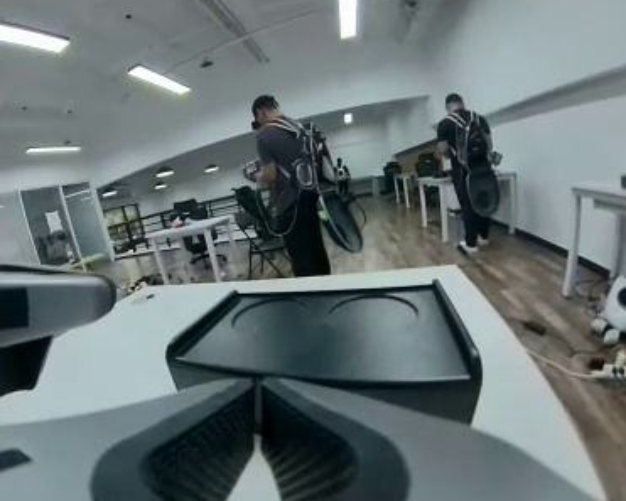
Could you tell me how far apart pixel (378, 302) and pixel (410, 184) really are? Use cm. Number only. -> 583.4
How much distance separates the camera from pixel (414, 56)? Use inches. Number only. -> 148.0
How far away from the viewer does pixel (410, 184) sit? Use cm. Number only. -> 550.1
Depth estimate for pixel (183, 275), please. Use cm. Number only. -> 323.7
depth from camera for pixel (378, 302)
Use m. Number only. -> 0.257
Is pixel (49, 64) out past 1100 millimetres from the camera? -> yep
